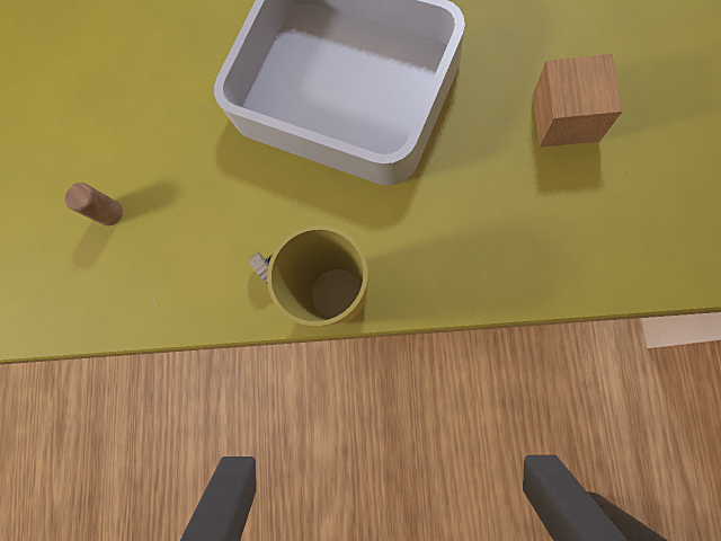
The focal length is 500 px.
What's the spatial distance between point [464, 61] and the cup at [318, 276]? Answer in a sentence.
The cup at [318, 276] lies at a distance from point [464, 61] of about 24.0 cm.
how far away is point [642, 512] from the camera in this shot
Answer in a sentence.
Point [642, 512] lies at roughly 95.9 cm from the camera.
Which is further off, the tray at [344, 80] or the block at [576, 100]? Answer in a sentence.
Seen from the camera, of the tray at [344, 80] and the block at [576, 100] the further one is the tray.
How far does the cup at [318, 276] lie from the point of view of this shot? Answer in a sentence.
Looking through the camera, the cup at [318, 276] is about 42.6 cm away.
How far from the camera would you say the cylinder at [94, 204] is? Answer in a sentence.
In camera coordinates, the cylinder at [94, 204] has a depth of 42.8 cm.
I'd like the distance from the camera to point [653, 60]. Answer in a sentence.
The depth at point [653, 60] is 43.7 cm.
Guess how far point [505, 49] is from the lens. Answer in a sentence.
Point [505, 49] appears at a camera distance of 45.6 cm.
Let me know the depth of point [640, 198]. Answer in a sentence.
Seen from the camera, point [640, 198] lies at a depth of 41.4 cm.
